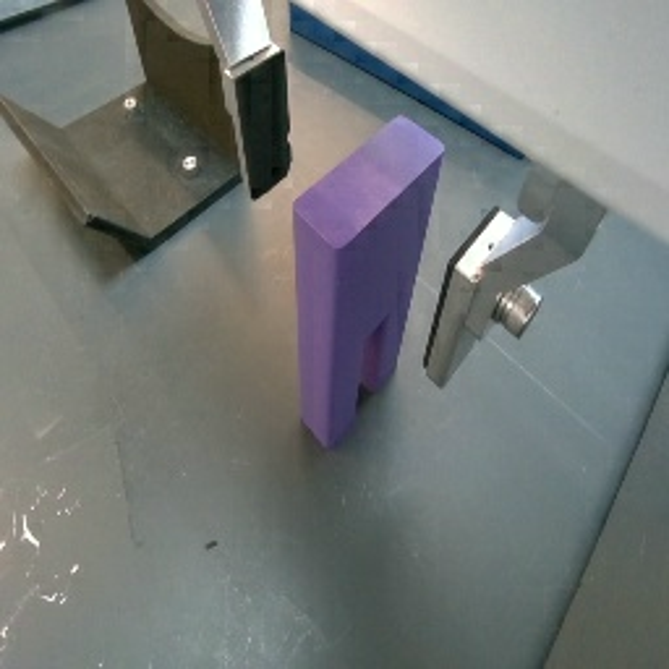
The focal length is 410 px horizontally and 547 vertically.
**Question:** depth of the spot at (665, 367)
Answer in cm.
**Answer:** 21.8 centimeters

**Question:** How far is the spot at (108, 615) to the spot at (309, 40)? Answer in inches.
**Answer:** 14.2 inches

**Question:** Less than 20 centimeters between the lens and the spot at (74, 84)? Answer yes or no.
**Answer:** no

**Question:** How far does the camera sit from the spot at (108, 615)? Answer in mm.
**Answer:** 160 millimeters

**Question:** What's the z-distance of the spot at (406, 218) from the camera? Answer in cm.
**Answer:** 13.5 centimeters

